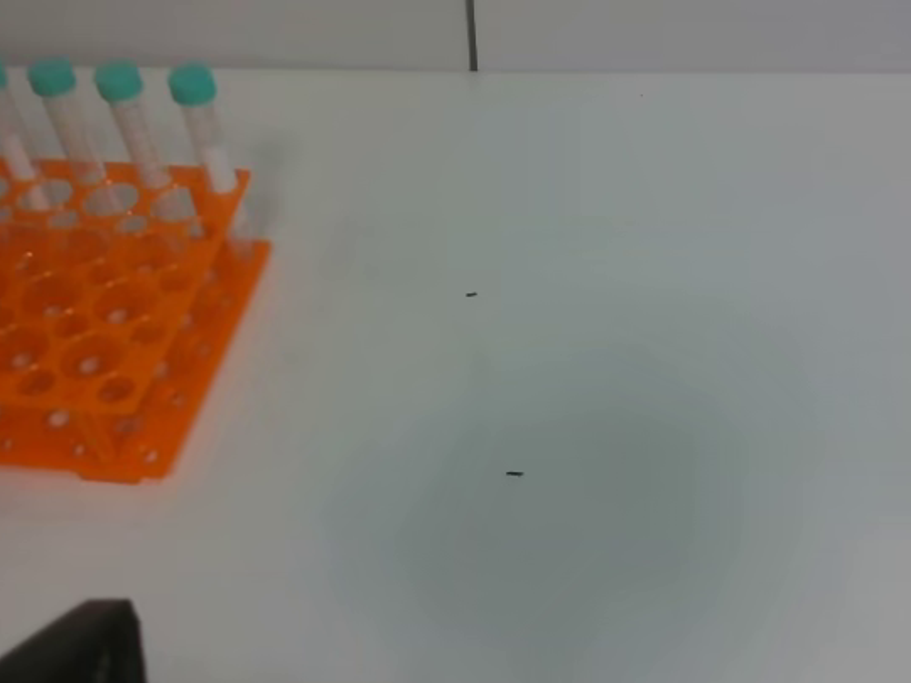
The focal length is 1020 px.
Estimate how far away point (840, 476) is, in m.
0.469
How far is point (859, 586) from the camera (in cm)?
43.1
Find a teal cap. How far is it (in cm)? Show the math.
Location: (191, 83)
Edge pixels: (192, 63), (192, 105)
Size in pixels = 105 - 63 = 42 px
Actual size: about 2.1 cm
Distance from the camera = focal length * actual size / size in pixels = 1020 * 2.1 / 42 = 51.0 cm
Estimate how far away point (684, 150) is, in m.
0.640
